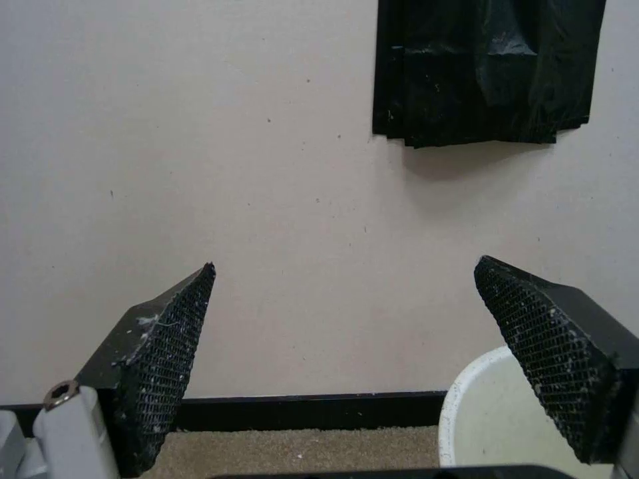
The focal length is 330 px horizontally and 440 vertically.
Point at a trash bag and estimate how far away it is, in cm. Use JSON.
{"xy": [471, 70], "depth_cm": 43.8}
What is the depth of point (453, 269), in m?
0.54
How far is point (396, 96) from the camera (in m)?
0.47
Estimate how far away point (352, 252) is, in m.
0.53
